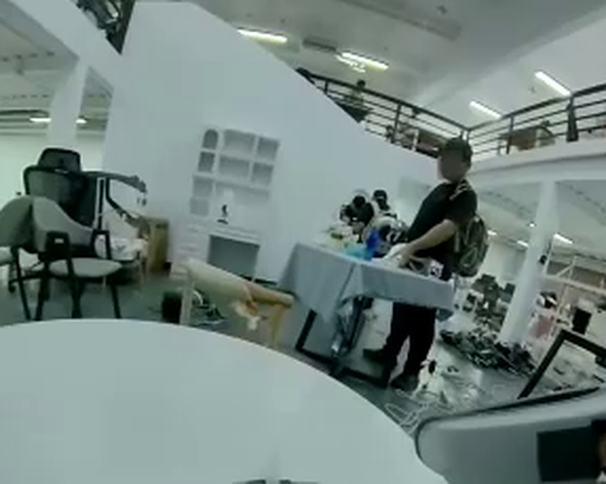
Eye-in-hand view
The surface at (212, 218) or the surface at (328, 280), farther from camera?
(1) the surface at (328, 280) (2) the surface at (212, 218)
2
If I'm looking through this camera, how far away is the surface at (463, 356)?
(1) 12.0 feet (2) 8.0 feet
1
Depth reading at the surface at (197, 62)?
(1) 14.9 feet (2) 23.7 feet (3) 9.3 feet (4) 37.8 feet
1
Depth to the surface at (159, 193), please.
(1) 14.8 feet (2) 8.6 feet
1
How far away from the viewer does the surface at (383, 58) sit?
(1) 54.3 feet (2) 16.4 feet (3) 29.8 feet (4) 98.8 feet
3
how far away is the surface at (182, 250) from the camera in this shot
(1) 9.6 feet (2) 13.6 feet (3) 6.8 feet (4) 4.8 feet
2
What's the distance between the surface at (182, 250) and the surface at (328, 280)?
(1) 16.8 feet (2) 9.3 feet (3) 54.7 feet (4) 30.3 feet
2
